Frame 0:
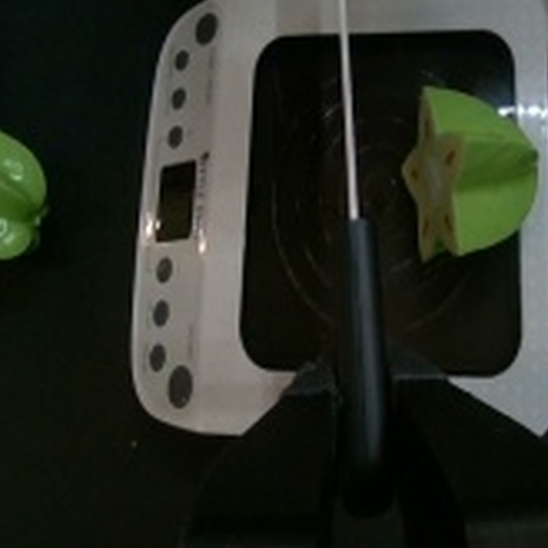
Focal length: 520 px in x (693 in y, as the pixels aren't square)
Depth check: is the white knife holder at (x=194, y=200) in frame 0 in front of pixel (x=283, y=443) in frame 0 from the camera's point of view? no
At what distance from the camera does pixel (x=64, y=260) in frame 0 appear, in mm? 272
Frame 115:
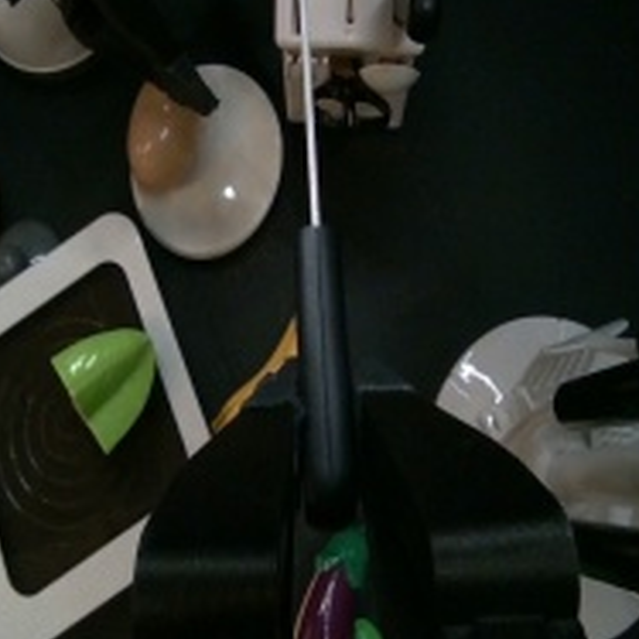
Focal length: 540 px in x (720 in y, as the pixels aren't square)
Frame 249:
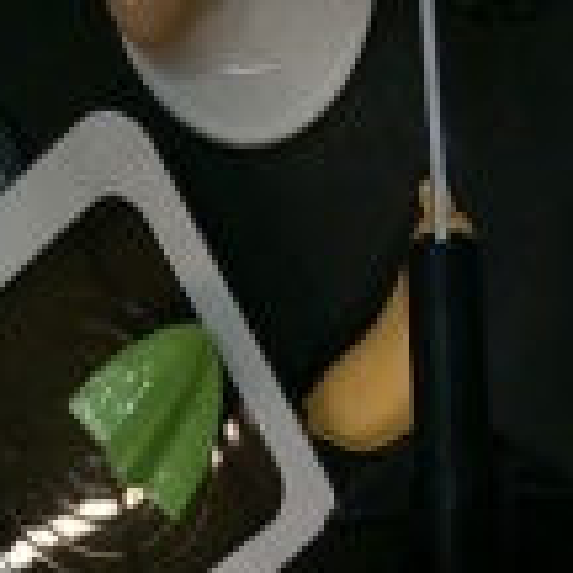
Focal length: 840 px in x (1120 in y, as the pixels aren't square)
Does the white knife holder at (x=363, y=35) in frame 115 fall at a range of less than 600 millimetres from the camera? yes
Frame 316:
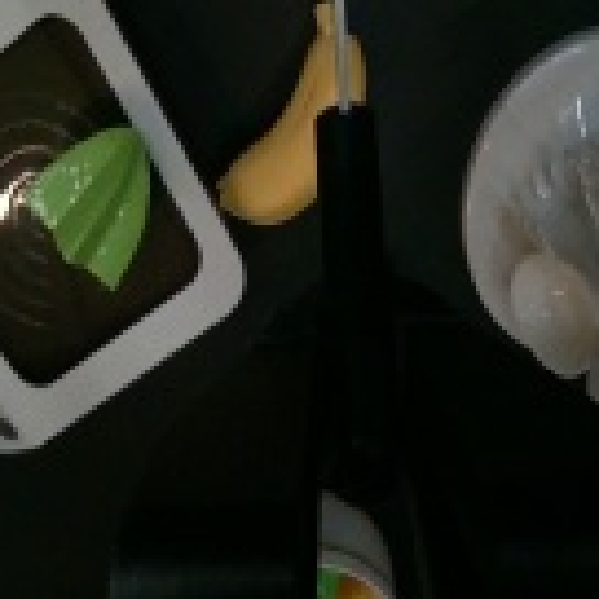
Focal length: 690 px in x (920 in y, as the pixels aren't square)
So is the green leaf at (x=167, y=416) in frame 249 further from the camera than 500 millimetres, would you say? no
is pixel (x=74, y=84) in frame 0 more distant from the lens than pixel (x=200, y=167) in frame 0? yes
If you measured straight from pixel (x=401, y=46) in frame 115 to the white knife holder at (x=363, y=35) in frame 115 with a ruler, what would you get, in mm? 18
